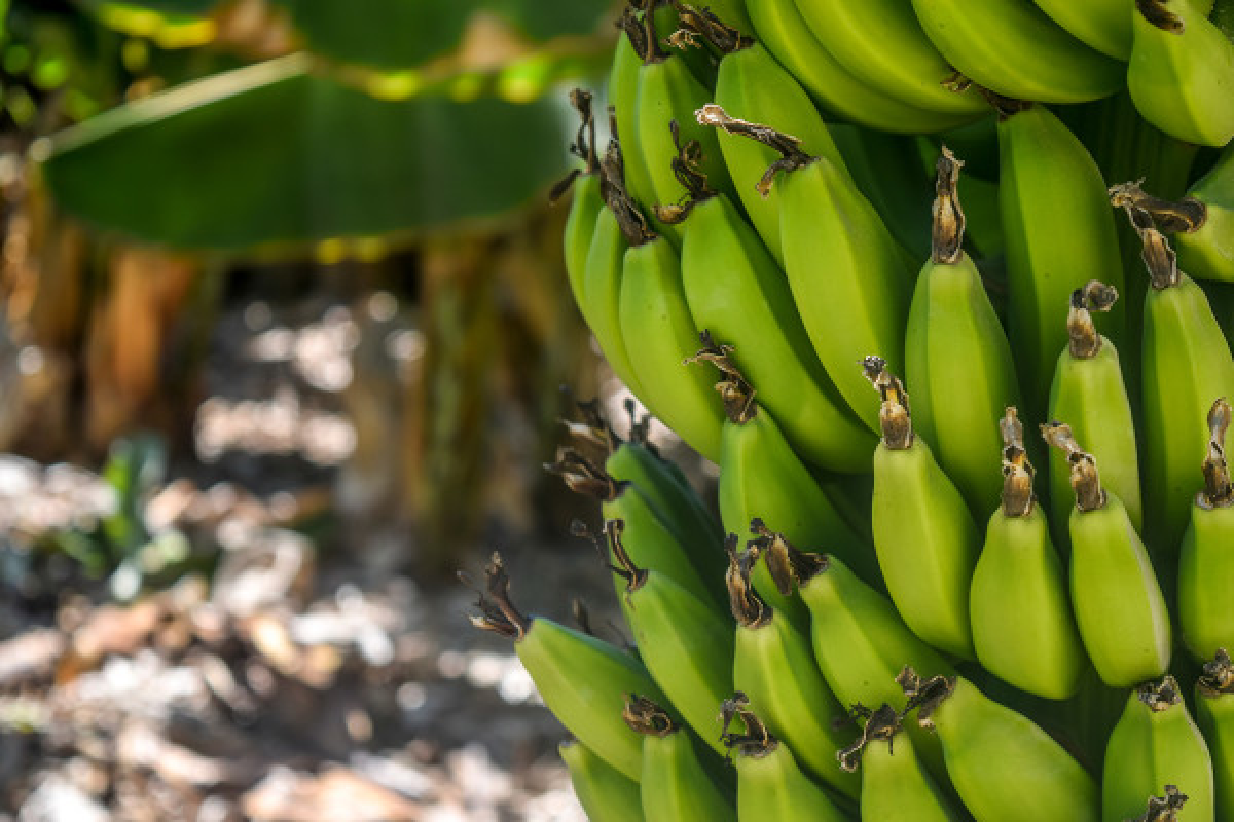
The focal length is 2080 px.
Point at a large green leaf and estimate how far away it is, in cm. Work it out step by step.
Location: (299, 159)
Edges: (44, 171), (562, 151)
Size in the image = sqrt((562 - 44)**2 + (171 - 151)**2) = 518 px
Real size ~ 55.6 cm
Distance from the camera = focal length * real size / size in the image = 2080 * 55.6 / 518 = 223.3 cm
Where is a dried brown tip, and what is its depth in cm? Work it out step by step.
Location: (947, 210)
Edges: (947, 264), (949, 148)
Size in the image = sqrt((949 - 947)**2 + (264 - 148)**2) = 116 px
Real size ~ 4.0 cm
Distance from the camera = focal length * real size / size in the image = 2080 * 4.0 / 116 = 71.7 cm
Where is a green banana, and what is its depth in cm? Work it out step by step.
Location: (959, 356)
Edges: (942, 151), (975, 512)
Size in the image = sqrt((975 - 942)**2 + (512 - 151)**2) = 363 px
Real size ~ 12.8 cm
Distance from the camera = focal length * real size / size in the image = 2080 * 12.8 / 363 = 73.3 cm
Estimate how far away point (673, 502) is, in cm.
91.3
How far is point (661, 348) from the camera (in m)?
0.801
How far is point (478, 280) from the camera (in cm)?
257.9
